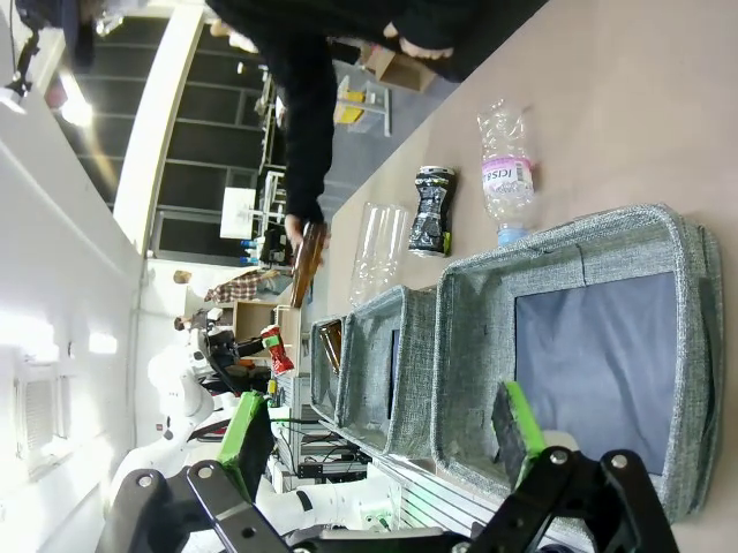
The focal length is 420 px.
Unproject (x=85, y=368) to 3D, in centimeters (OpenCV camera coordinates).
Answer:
(-273.2, 80.5, 333.6)

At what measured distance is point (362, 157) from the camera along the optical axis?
348.4 cm

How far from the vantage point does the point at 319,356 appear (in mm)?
1052

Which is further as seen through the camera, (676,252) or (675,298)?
(675,298)

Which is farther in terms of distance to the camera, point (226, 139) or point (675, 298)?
point (226, 139)

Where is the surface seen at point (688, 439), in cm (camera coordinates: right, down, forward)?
(20.0, 9.7, 19.6)

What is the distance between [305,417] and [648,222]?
2.298 m

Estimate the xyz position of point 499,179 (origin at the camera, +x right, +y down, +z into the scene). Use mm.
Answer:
(137, -111, 420)

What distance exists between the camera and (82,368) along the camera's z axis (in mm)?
3253

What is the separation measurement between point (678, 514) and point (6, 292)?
2984mm

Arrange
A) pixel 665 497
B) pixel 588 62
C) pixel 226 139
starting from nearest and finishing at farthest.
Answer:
1. pixel 665 497
2. pixel 588 62
3. pixel 226 139

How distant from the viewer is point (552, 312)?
0.390m

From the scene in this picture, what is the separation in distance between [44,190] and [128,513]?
3.237 metres

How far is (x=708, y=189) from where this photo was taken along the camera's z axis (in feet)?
0.766

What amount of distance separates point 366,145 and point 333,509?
9.925 feet

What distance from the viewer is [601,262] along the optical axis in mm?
330

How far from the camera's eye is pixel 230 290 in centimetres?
470.0

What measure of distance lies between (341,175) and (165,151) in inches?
126.51

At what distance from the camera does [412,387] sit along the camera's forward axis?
485 millimetres

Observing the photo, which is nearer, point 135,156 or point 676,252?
point 676,252

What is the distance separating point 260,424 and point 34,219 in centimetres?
312.3

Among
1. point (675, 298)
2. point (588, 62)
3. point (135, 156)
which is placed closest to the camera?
point (675, 298)

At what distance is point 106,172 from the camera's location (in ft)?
15.684
